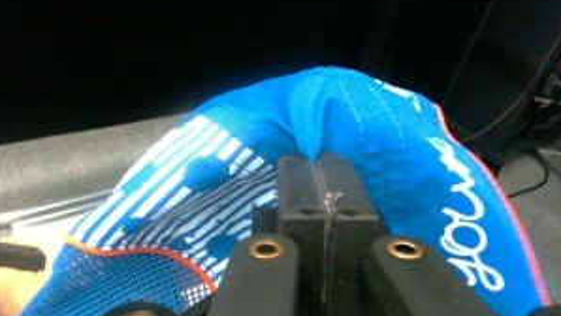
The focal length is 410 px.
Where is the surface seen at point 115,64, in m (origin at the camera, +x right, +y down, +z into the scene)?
(-0.477, -0.270, 1.178)

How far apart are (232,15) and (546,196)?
1356 mm

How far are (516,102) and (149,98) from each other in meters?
1.158

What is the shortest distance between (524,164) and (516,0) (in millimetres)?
818

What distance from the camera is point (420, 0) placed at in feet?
4.458

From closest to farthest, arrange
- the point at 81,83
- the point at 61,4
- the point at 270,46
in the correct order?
the point at 61,4, the point at 81,83, the point at 270,46

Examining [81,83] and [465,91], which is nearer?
[81,83]

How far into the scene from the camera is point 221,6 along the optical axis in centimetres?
119.0

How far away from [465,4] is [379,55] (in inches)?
12.69

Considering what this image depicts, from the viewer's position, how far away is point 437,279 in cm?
6.6

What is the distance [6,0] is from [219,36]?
55.0cm

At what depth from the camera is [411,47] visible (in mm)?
1461

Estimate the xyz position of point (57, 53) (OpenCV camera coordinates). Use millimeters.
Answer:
(-600, -281, 1086)

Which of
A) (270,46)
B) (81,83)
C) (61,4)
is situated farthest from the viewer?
(270,46)

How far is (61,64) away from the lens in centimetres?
111.2

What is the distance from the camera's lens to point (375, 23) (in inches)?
56.68

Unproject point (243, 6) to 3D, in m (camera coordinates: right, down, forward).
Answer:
(-0.109, -0.449, 1.220)

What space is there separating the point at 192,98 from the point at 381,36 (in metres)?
0.685

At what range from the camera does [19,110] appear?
1.150 m

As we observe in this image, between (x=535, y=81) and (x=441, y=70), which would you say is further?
(x=441, y=70)

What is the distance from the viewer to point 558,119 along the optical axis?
1.716 metres

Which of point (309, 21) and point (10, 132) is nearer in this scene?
point (10, 132)

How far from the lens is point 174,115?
138.7 cm
